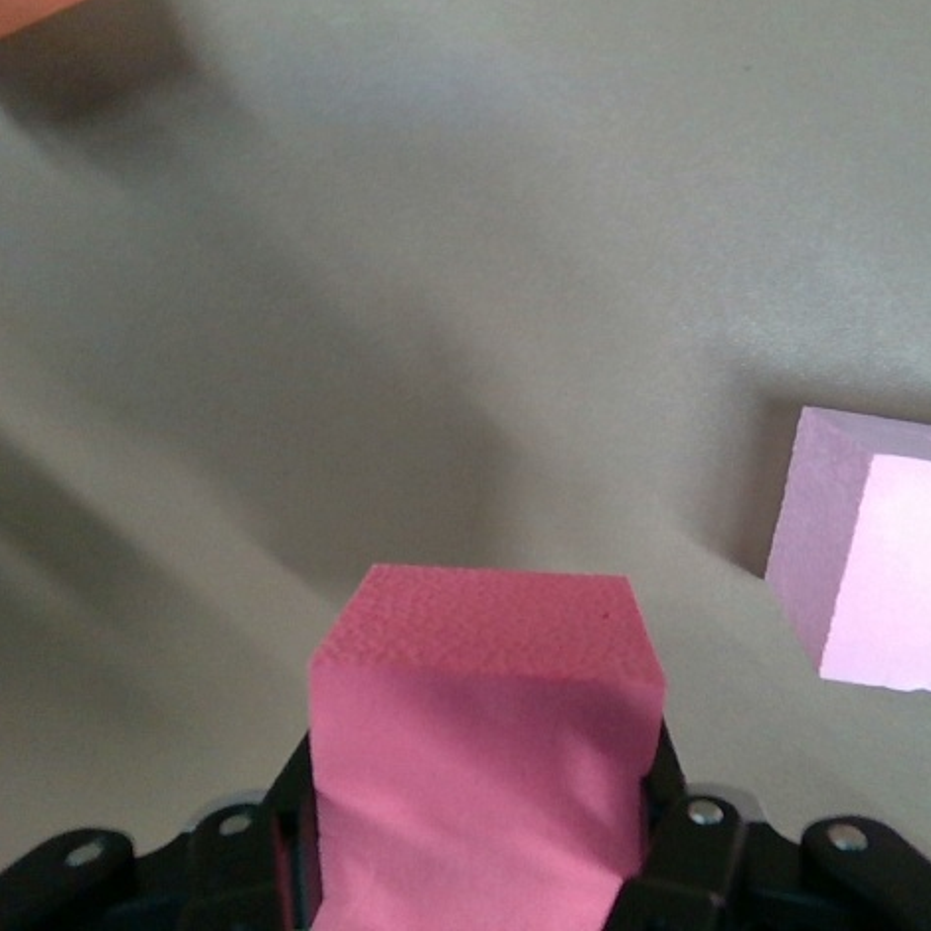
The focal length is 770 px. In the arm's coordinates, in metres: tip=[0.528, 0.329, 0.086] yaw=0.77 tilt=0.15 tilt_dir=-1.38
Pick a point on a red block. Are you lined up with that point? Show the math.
Red block: pixel (485, 744)
Going straight down, the gripper lands at: (489, 738)
Offset right in the image ~ 0.004 m
Offset up in the image ~ 0.023 m
Image right, in the arm's axes = (cos(yaw), sin(yaw)) = (cos(0.77), sin(0.77)) = (0.718, 0.696)
Image up, in the arm's axes = (-sin(yaw), cos(yaw)) = (-0.696, 0.718)
Move = offset right * image right + offset up * image up = 0.004 * (0.718, 0.696) + 0.023 * (-0.696, 0.718) = (-0.013, 0.019) m
Goal = tip + move = (0.528, 0.329) + (-0.013, 0.019) = (0.515, 0.348) m
Length of the move = sqrt((-0.013)**2 + 0.019**2) = 0.023 m
Lined up (within 0.02 m)? 0.023 >= 0.02, so no
